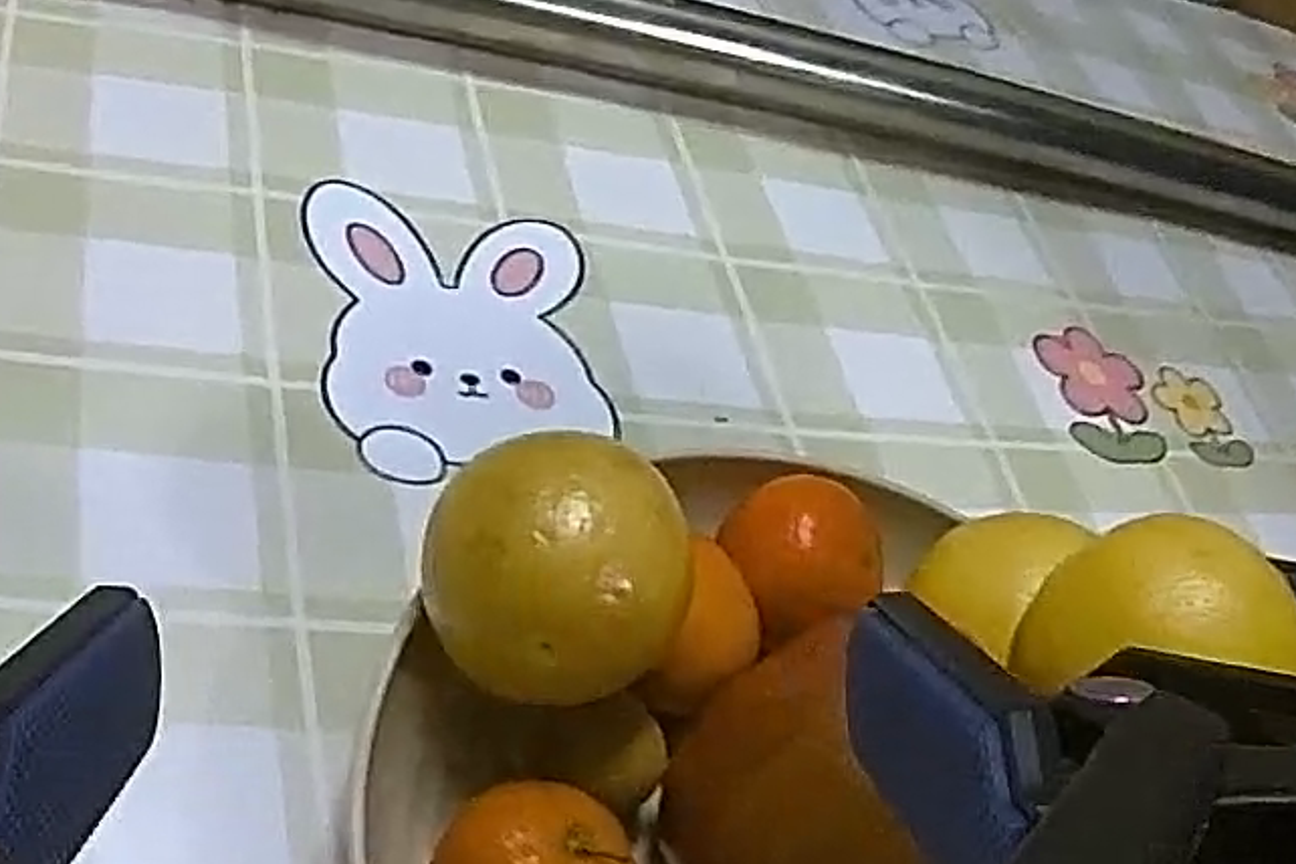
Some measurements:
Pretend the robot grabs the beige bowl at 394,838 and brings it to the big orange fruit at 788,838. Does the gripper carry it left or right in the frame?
Right.
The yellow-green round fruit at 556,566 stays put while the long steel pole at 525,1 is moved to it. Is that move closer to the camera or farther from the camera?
Closer.
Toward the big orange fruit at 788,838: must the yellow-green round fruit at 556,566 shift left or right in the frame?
Right.
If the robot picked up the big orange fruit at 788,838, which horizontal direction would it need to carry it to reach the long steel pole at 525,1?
Left.
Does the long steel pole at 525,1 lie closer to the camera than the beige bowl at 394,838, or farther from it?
Farther.
